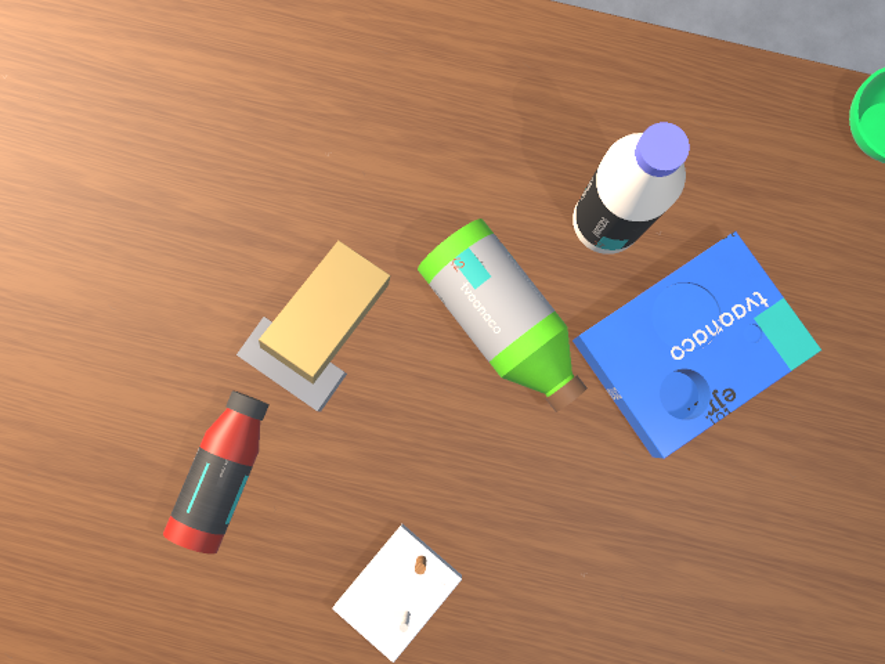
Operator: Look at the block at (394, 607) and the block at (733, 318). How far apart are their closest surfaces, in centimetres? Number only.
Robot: 17.5
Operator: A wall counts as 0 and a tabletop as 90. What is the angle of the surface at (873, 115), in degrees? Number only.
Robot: 89
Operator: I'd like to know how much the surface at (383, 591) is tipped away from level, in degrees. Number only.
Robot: 0
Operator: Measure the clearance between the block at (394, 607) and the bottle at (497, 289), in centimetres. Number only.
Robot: 13.5
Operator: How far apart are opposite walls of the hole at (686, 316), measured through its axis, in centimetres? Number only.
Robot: 5.3
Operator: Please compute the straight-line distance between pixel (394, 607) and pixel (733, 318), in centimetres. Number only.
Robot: 33.6
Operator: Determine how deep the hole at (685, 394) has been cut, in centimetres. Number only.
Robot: 3.0
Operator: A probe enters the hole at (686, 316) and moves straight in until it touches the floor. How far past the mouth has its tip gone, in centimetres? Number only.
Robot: 0.4
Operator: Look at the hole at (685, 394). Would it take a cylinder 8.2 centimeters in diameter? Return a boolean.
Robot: False
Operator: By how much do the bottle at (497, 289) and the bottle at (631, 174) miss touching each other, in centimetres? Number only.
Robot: 5.9
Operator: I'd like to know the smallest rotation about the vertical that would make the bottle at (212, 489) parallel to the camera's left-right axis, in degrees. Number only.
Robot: 69
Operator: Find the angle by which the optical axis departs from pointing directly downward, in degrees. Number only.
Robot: 7
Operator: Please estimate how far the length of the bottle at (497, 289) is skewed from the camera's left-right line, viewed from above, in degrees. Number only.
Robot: 53
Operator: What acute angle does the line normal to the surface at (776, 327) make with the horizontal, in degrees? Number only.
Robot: 90
